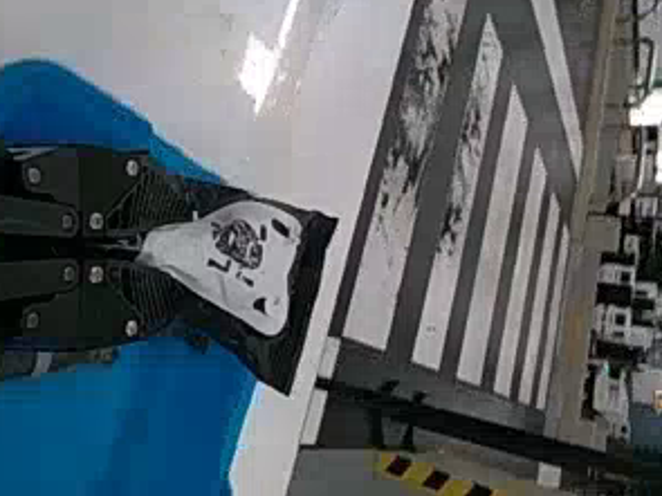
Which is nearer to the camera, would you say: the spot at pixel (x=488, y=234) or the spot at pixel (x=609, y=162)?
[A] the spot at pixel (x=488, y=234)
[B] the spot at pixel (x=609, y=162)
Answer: A
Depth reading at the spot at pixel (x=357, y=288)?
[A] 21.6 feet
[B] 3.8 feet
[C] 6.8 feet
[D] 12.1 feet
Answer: C
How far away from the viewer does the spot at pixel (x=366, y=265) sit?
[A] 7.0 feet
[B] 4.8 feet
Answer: A
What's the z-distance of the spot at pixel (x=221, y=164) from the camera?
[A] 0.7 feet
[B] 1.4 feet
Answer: B
